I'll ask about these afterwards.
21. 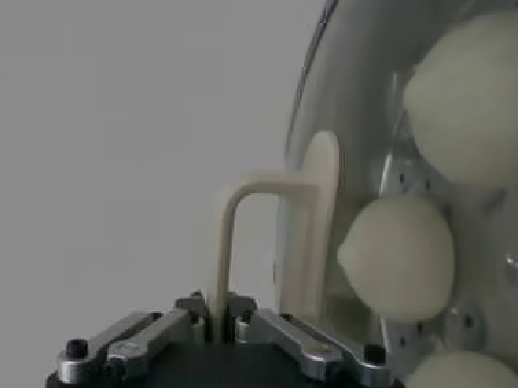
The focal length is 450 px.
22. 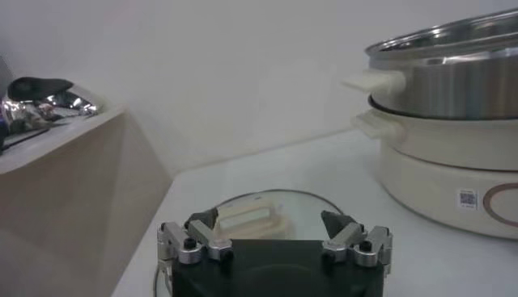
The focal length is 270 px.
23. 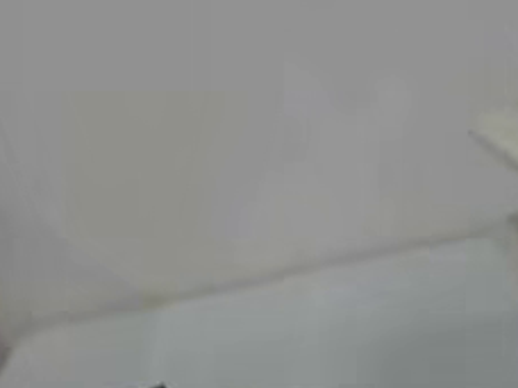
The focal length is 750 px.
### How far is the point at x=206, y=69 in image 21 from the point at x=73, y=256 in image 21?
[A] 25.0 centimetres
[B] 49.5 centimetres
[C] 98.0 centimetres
[A] 25.0 centimetres

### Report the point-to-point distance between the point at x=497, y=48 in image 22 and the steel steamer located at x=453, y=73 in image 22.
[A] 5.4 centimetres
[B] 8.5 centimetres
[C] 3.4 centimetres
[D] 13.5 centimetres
[C] 3.4 centimetres

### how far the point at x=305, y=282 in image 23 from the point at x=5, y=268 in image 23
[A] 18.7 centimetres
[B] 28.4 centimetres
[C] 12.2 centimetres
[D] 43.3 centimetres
[B] 28.4 centimetres

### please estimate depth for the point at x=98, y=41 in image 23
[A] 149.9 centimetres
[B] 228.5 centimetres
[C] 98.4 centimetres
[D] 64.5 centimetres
[D] 64.5 centimetres

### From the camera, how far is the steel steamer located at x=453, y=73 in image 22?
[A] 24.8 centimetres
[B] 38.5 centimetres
[A] 24.8 centimetres

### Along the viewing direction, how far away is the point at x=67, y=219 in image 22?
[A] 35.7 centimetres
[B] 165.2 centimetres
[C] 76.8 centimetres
[C] 76.8 centimetres

